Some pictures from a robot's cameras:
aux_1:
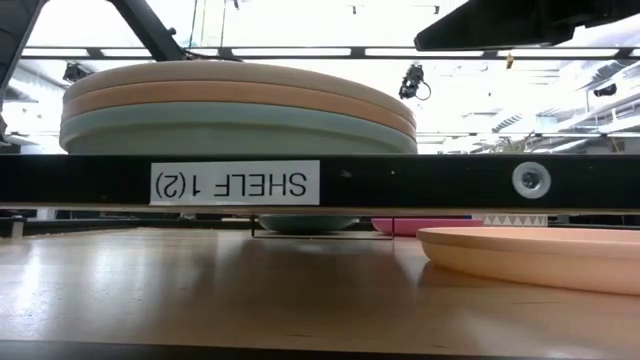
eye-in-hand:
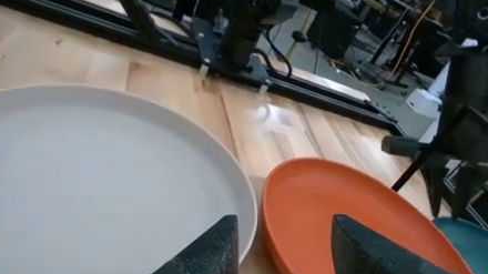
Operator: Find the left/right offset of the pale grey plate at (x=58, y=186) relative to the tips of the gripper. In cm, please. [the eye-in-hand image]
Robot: 13.7 to the left
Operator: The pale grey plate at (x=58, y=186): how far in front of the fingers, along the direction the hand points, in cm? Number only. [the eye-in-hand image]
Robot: 11.3
